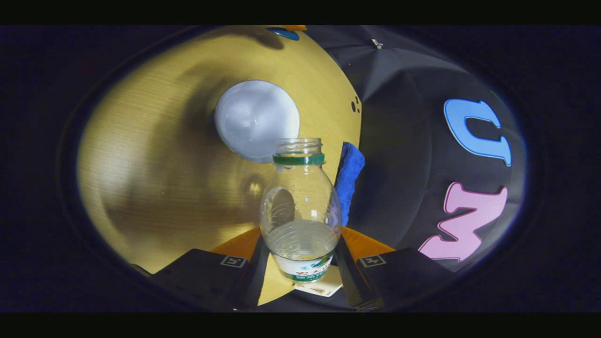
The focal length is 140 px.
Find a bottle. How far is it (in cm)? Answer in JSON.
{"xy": [301, 216], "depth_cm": 9.3}
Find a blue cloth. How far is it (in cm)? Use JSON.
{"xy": [351, 165], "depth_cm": 37.1}
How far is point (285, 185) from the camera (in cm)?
9.3
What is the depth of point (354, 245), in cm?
9.6
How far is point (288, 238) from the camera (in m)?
0.10
